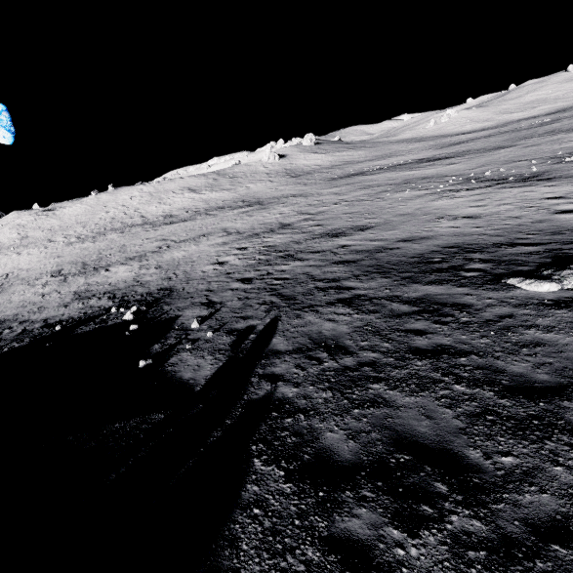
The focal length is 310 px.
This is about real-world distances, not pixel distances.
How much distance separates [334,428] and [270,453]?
1234mm

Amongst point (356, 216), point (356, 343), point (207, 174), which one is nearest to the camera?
point (356, 343)

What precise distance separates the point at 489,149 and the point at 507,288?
139 feet

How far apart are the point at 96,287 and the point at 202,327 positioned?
1619cm

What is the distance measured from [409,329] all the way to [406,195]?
866 inches

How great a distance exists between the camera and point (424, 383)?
6.54 metres

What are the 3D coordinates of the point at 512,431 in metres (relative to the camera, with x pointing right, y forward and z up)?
(3.61, 5.07, -2.32)

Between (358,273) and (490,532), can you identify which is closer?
(490,532)

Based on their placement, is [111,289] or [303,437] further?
[111,289]

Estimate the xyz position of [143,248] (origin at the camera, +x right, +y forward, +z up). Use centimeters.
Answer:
(-1482, 3215, 396)

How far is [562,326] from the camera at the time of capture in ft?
24.6

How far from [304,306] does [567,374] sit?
7220 millimetres

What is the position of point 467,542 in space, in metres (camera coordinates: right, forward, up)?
(2.12, 3.73, -3.01)

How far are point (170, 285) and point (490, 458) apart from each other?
1728 cm

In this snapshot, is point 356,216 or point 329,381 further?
point 356,216

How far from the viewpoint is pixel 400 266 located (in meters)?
13.5

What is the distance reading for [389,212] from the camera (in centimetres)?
2364

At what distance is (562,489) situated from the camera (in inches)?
162

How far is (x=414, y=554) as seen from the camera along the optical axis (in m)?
3.69

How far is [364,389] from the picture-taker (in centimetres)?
665

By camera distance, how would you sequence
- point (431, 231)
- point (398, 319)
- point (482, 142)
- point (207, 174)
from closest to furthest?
1. point (398, 319)
2. point (431, 231)
3. point (482, 142)
4. point (207, 174)

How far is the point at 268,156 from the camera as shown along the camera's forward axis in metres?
72.9

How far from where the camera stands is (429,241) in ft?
52.5
